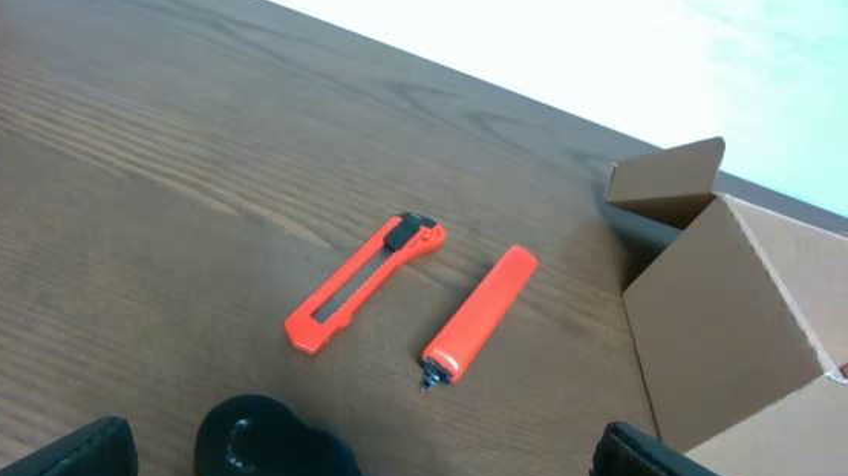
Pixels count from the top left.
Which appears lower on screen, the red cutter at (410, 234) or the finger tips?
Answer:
In the 2D image, the finger tips appear lower than the red cutter at (410, 234).
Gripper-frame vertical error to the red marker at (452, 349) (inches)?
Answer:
It's 3.0 in down.
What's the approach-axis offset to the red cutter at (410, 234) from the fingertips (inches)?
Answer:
9.2 in more.
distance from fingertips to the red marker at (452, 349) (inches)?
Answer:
6.5 in away.
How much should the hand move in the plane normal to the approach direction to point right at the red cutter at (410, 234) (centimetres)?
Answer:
The gripper should go 3.2 cm right and 4.9 cm down.
